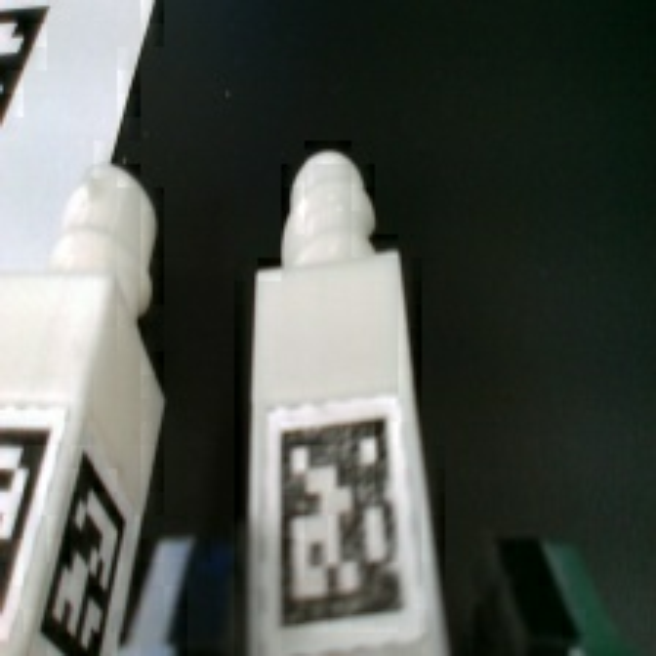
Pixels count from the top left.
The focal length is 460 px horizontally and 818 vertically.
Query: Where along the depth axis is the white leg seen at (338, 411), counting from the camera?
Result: Roughly 7.9cm.
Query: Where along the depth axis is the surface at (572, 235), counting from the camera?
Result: Roughly 13.2cm.
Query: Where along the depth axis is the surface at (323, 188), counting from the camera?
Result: Roughly 10.0cm.
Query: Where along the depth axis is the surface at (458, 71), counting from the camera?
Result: Roughly 16.1cm.
